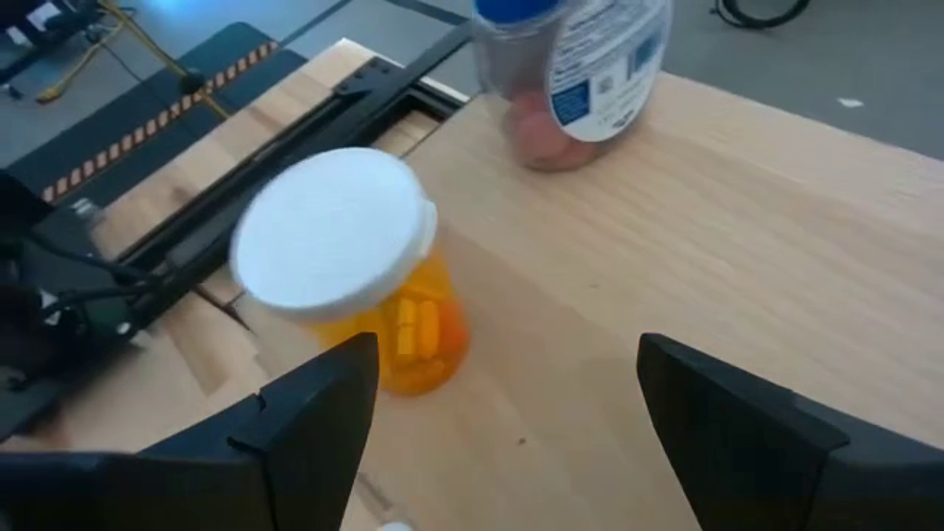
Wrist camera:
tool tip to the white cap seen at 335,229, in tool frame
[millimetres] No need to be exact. 41 left / 25 up / 10 forward
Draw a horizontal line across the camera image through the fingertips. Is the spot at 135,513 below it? yes
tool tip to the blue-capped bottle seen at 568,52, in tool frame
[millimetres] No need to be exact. 20 right / 66 up / 65 forward
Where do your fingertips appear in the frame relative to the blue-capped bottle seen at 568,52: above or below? below
